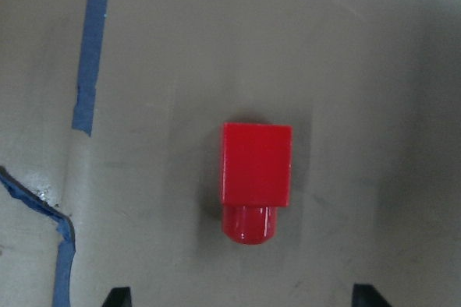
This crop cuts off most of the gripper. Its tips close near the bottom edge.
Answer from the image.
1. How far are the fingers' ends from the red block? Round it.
about 2 in
